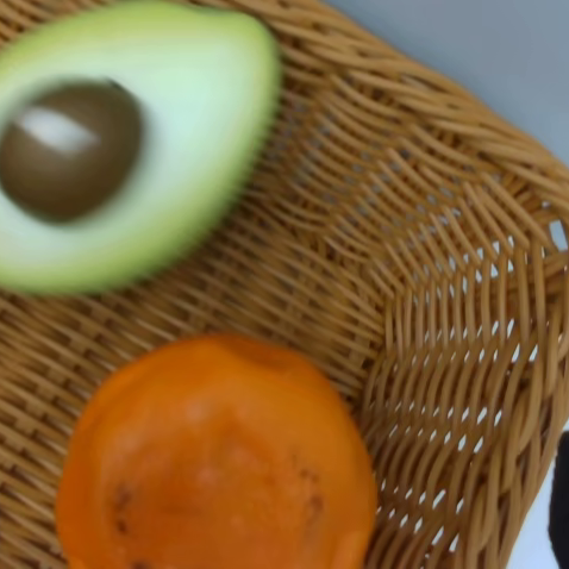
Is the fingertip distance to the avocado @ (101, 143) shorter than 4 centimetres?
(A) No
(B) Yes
(A)
